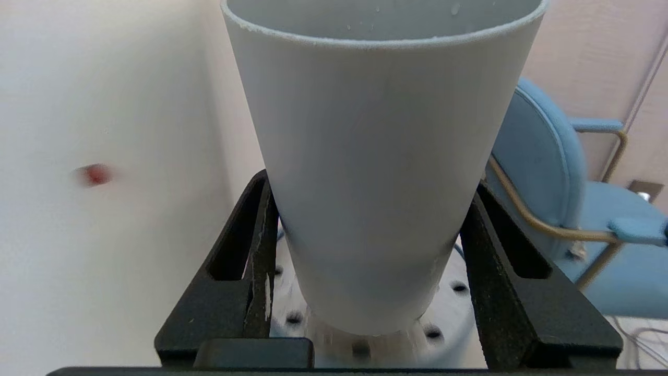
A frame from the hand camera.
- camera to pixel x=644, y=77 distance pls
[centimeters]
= 96
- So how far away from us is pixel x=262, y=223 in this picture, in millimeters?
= 100
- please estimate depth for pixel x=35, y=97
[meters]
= 0.09
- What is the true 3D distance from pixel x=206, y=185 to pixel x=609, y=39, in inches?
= 47
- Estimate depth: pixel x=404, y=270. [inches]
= 4
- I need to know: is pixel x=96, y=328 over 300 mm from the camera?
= No
